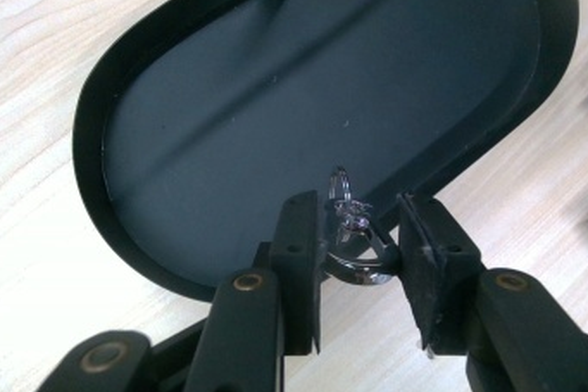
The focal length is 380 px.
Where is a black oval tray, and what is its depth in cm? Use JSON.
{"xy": [256, 88], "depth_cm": 21.1}
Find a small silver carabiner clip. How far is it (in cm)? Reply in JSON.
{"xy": [373, 271], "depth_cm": 9.9}
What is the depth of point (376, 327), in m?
0.223
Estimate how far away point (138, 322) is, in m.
0.198
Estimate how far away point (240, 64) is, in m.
0.210
